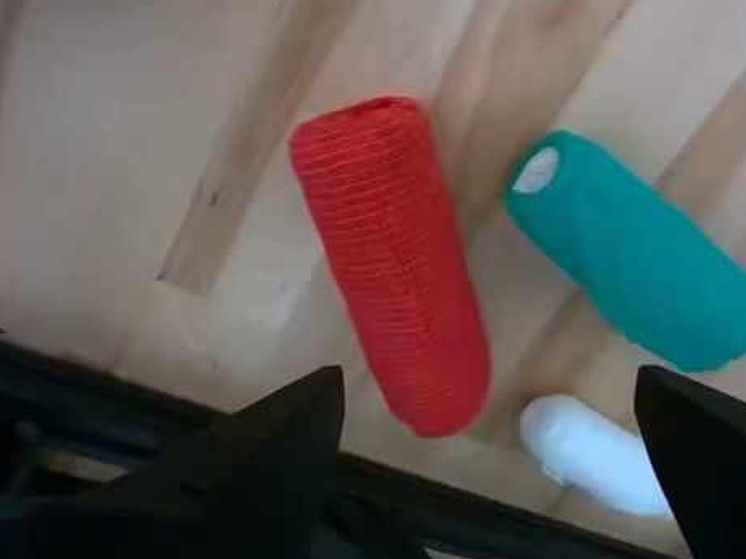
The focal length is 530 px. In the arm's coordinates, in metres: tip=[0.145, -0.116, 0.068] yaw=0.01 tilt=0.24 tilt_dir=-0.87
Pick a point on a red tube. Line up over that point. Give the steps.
Red tube: pixel (393, 254)
Where the gripper would land: (457, 278)
Error right in the image ≈ -0.018 m
Error up in the image ≈ 0.011 m
Image right, in the arm's axes = (cos(yaw), sin(yaw)) = (cos(0.01), sin(0.01)) = (1.000, 0.010)
Image up, in the arm's axes = (-sin(yaw), cos(yaw)) = (-0.010, 1.000)
Move = error right · image right + error up · image up = -0.018 · (1.000, 0.010) + 0.011 · (-0.010, 1.000) = (-0.018, 0.011) m
Goal = tip + move = (0.145, -0.116) + (-0.018, 0.011) = (0.127, -0.105) m
Distance to move = √((-0.018)² + 0.011²) = 0.021 m
Lined up before the move (within 0.02 m)? 0.021 ≥ 0.02, so no
